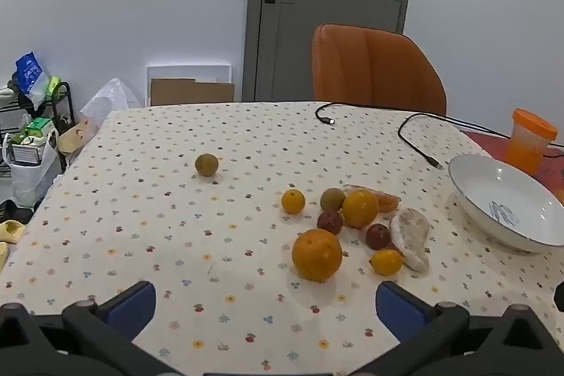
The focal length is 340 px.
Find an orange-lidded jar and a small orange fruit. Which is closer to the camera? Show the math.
Orange-lidded jar: at (531, 134), depth ≈ 45.7 cm
Small orange fruit: at (317, 256), depth ≈ 25.7 cm
Comparison: 25.7 < 45.7
Closer to the camera: small orange fruit
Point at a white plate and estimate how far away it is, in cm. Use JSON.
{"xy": [504, 201], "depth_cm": 39.4}
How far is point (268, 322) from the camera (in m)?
0.236
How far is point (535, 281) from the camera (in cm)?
27.5
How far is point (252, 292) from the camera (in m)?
0.258
